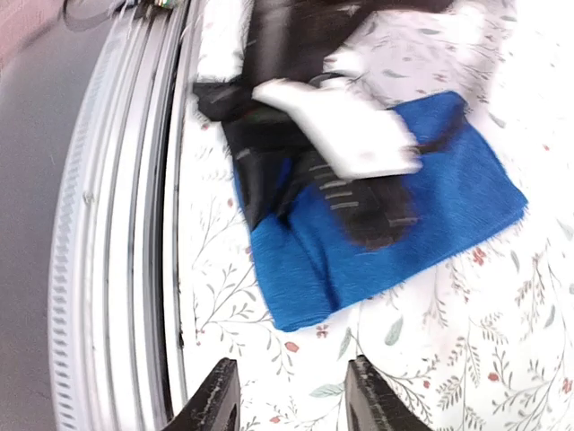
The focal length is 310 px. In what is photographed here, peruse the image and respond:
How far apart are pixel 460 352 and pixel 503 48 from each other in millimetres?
369

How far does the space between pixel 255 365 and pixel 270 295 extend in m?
0.06

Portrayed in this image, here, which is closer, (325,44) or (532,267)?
(325,44)

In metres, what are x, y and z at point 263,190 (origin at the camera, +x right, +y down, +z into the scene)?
(-0.016, -0.014, 0.188)

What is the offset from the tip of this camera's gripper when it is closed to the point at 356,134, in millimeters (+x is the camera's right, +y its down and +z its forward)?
(27, -85, 29)

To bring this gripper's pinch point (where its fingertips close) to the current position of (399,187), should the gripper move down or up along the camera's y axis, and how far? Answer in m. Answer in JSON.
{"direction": "up", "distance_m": 0.063}

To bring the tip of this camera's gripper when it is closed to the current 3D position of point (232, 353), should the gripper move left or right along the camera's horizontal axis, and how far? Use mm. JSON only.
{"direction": "left", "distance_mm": 44}

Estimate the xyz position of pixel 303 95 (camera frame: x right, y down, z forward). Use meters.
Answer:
(0.007, -0.054, 0.134)

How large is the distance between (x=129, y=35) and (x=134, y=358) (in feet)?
1.44

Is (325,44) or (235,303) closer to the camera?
(325,44)

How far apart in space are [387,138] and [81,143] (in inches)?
13.66

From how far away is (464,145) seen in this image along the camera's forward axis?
244 millimetres

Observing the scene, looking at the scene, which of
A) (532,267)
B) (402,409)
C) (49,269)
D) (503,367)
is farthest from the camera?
(49,269)

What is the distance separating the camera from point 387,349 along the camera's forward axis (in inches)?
8.07

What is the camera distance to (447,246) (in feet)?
0.71

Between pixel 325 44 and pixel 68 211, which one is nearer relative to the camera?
pixel 325 44

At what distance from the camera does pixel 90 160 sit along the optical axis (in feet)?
0.96

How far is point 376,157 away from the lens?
4.65 inches

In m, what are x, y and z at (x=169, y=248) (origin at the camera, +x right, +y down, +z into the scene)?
(-0.108, 0.032, 0.262)

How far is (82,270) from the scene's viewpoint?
0.25 meters

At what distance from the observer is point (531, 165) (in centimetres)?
23.7

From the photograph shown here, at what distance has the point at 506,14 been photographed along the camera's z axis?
1.034 ft

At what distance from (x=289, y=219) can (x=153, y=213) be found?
0.448 ft

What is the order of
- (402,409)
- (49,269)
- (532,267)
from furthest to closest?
(49,269) > (532,267) > (402,409)

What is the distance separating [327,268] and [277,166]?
88 mm

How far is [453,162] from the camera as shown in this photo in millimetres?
240

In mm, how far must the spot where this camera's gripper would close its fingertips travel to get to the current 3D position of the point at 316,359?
130
